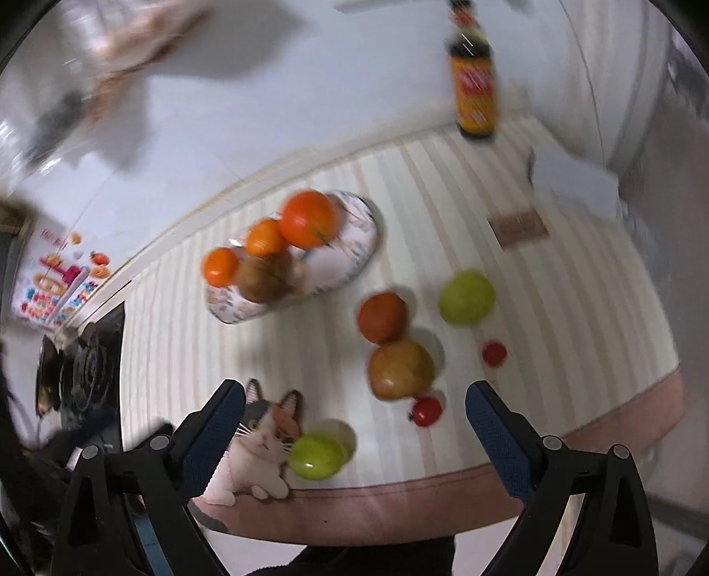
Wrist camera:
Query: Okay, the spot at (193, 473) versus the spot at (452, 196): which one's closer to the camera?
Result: the spot at (193, 473)
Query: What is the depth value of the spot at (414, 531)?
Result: 8.4 inches
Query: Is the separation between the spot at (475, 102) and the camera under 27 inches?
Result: yes
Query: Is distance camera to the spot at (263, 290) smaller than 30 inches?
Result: yes
